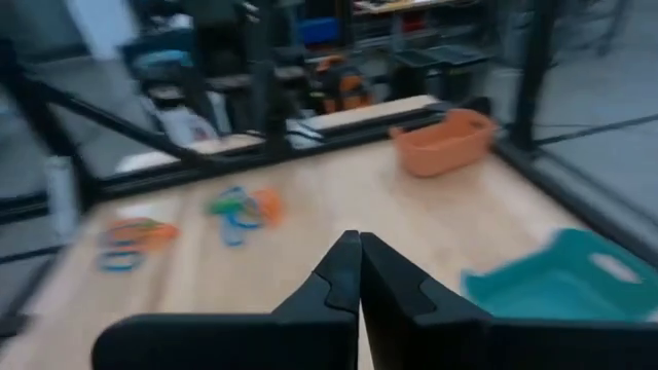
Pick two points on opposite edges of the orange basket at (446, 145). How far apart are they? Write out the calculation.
Real size ≈ 16.0 cm
Edges: (398, 156), (495, 126)
Apparent size = √((495 − 398)² + (156 − 126)²) = 102 px
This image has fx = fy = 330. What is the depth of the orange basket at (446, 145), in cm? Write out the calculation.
Distance = focal length × real size ÷ apparent size = 330 × 16.0 ÷ 102 = 51.8 cm
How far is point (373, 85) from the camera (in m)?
2.301
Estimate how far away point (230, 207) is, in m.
0.546
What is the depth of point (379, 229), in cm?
46.1
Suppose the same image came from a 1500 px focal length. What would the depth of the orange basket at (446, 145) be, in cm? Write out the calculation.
Distance = focal length × real size ÷ apparent size = 1500 × 16.0 ÷ 102 = 235.3 cm
